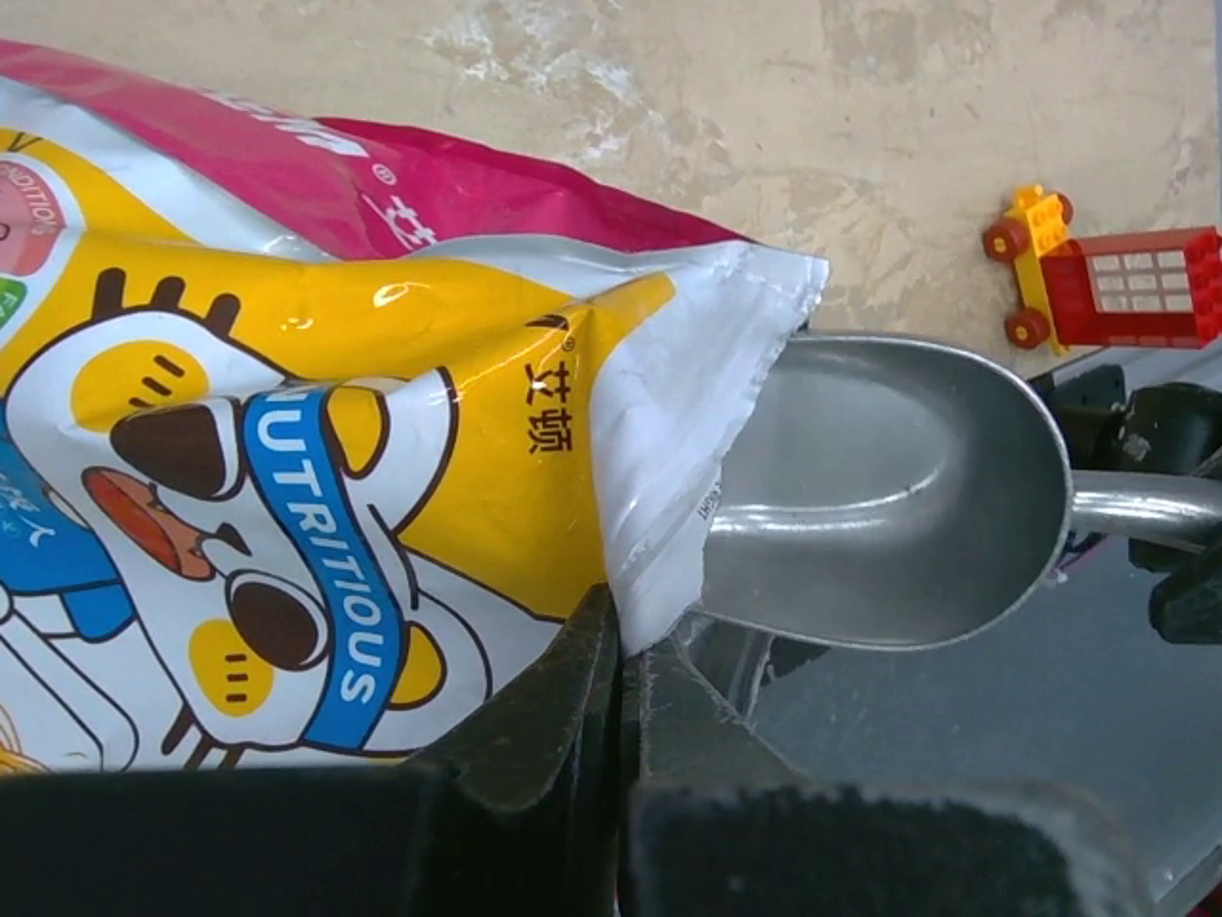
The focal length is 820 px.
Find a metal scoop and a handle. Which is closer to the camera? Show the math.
Metal scoop: pixel (905, 495), depth ~ 20.7 cm
Handle: pixel (1175, 511), depth ~ 18.6 cm
Depths: 18.6 < 20.7
Closer to the camera: handle
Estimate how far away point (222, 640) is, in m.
0.163
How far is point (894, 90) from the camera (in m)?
0.495
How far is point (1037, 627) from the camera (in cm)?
63.1
